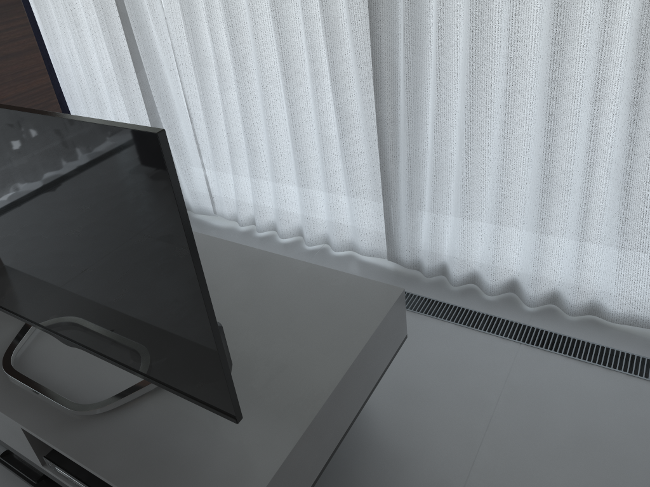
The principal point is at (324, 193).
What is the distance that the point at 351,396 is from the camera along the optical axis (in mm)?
1505

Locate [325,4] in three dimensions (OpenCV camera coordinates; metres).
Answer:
(0.00, -0.72, 2.14)

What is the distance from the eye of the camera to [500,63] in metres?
1.92

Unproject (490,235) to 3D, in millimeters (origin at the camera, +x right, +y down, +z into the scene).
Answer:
(662, 169, 2246)

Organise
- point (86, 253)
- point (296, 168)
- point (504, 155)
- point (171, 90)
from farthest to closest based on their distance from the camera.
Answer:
point (171, 90) > point (296, 168) > point (504, 155) > point (86, 253)

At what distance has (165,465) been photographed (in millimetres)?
1269

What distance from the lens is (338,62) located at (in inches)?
88.8

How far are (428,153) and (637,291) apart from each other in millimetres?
916

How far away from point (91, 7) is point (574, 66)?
7.77ft

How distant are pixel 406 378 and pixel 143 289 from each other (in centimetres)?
120

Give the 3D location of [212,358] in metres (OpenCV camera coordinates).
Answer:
(-0.23, 0.34, 1.17)

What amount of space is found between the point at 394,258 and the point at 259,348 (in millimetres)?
1151

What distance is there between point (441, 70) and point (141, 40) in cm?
155

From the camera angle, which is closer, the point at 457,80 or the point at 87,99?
the point at 457,80

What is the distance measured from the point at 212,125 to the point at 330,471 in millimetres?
1705

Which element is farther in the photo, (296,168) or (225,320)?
(296,168)

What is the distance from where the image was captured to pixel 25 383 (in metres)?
1.53

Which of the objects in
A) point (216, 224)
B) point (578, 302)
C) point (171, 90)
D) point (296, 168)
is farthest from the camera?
point (216, 224)

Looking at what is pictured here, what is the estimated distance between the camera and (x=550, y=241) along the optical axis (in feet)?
6.97

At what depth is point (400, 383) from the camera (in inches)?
80.1

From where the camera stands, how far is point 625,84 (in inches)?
68.7

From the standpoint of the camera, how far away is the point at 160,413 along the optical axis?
55.2 inches

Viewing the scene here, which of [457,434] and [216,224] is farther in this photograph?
[216,224]
